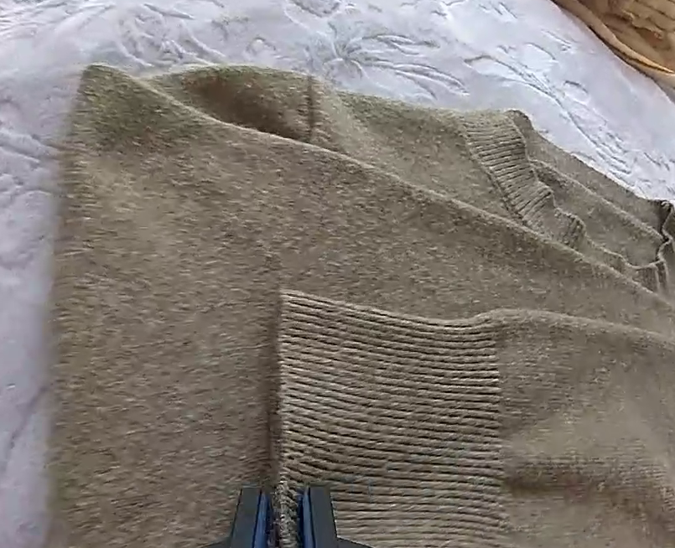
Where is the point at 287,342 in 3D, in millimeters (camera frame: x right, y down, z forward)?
(-14, 18, 138)

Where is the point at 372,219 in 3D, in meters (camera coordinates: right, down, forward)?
(0.012, -0.019, 0.176)

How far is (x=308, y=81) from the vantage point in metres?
0.20

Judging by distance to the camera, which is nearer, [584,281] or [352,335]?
[352,335]

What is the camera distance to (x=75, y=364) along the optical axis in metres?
0.11

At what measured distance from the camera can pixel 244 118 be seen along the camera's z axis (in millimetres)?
181

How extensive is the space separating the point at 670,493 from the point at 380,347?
14.8cm

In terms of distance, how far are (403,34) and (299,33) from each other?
0.07 m

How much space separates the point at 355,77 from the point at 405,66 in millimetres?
36

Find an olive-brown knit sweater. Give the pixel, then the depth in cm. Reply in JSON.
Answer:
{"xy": [199, 301], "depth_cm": 13.6}

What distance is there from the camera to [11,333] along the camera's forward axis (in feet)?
0.39

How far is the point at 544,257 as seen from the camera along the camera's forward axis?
205 mm

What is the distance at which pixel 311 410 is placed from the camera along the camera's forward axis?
12.8 cm

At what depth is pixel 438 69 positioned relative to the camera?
253mm

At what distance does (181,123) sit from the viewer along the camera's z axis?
0.16 meters

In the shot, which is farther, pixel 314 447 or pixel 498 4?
pixel 498 4

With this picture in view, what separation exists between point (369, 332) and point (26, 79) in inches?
5.94

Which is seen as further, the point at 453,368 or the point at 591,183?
the point at 591,183
